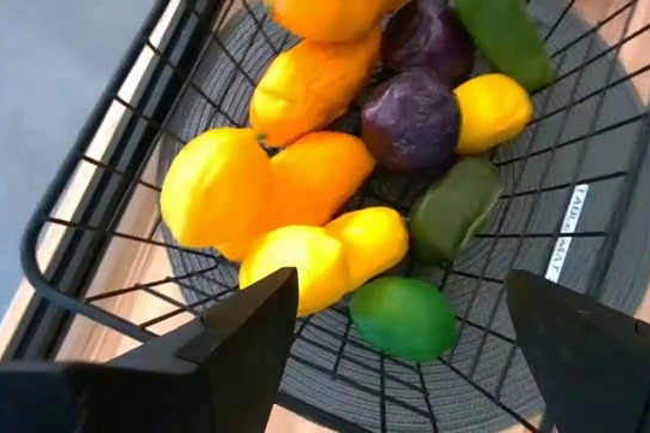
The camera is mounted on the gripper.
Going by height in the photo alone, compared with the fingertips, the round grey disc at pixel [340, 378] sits lower.
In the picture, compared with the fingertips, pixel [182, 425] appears lower.
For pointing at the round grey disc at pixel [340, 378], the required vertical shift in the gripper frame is down.
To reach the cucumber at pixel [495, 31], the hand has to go right.
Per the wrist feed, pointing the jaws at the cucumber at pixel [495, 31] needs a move up.
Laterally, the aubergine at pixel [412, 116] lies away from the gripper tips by 1 cm to the right.
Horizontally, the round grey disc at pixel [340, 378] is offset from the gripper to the left.
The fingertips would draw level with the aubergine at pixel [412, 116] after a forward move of 13 cm.
